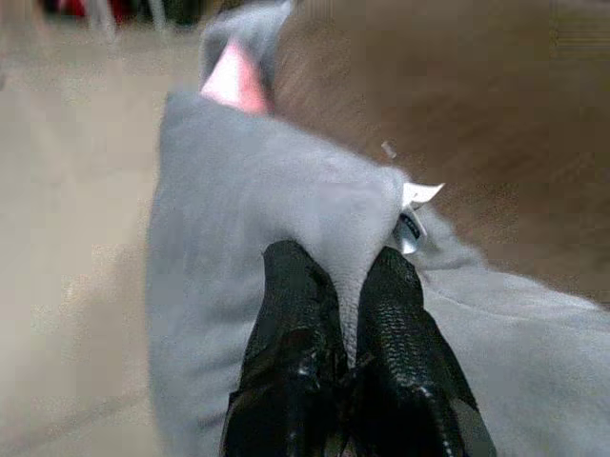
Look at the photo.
### How far is it from the surface at x=254, y=207 over to the surface at x=13, y=177? (in inches) Roughly is fine. Just the number.
37

### Is the camera closer to the surface at x=536, y=179 than to the surface at x=373, y=307? Return a boolean.
false

### Of the surface at x=13, y=177 and the surface at x=254, y=207, which lies nearer to the camera?
surface at x=254, y=207

